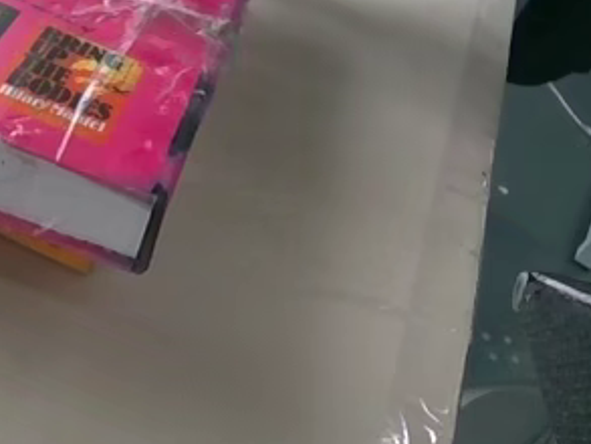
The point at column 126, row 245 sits 20.4 cm from the camera.
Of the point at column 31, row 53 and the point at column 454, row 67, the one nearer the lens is the point at column 31, row 53.
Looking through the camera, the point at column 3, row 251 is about 23.5 cm away.
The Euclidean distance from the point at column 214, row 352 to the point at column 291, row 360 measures 2.4 cm.
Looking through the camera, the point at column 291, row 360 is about 23.9 cm away.
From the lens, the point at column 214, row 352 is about 23.2 cm away.
